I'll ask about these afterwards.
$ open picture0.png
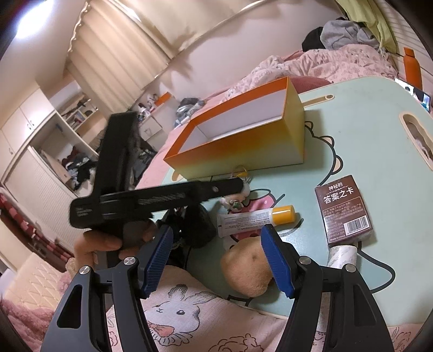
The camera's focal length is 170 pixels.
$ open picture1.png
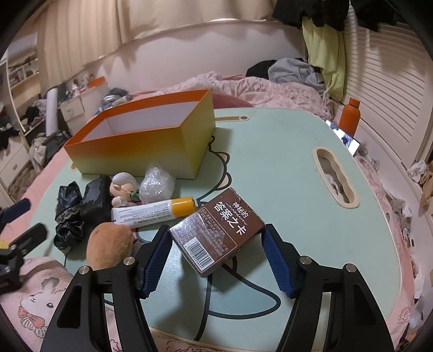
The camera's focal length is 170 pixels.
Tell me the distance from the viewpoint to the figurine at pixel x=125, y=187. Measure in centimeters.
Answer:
I'd estimate 16 cm.
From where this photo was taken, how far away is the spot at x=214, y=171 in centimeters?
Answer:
Close to 20 cm.
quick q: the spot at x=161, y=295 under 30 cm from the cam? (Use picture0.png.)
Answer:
Yep
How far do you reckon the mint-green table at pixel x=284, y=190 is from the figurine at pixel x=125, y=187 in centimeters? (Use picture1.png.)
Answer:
About 17 cm.
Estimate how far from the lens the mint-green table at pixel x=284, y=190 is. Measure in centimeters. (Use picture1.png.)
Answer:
I'd estimate 16 cm.
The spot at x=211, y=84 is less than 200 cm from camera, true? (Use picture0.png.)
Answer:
Yep
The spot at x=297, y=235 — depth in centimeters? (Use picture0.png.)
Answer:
The spot at x=297, y=235 sits about 14 cm away.
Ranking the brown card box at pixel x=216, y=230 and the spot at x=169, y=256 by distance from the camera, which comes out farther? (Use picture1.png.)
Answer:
It would be the spot at x=169, y=256.
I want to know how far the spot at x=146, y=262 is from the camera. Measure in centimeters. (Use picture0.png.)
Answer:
Depth: 7 cm.
